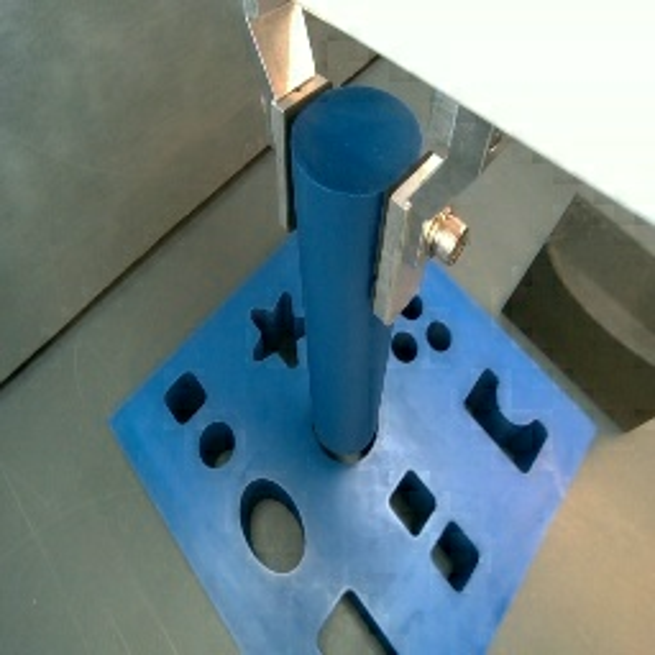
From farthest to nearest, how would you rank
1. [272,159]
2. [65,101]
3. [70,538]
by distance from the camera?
[272,159]
[65,101]
[70,538]

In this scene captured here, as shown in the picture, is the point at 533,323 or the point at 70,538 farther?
the point at 533,323

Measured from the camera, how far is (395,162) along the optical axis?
4.63 inches

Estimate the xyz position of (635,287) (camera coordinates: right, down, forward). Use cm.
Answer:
(27.2, -2.8, 34.2)

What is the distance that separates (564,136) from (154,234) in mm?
342

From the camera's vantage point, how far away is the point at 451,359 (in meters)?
0.28

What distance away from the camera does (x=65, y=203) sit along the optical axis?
30.6cm

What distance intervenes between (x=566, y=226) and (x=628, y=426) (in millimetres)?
135

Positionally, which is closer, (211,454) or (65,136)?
(211,454)

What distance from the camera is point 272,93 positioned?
12.8 centimetres

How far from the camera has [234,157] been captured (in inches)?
14.96

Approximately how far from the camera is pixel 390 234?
4.50 inches

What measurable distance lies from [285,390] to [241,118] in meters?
0.22

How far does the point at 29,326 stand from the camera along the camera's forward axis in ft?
1.01

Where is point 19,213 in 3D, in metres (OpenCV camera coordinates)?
(-0.220, -0.064, 0.291)

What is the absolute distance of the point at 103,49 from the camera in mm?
301

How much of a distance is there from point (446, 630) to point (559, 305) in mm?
201

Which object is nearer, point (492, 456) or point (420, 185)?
point (420, 185)

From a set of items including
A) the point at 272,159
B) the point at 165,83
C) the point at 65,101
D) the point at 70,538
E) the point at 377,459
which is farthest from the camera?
the point at 272,159

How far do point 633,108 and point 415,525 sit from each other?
0.797 feet

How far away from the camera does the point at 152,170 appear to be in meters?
0.34

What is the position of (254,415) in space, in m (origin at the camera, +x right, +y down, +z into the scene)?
(-0.042, 0.041, 0.257)

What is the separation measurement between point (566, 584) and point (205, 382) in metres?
0.27
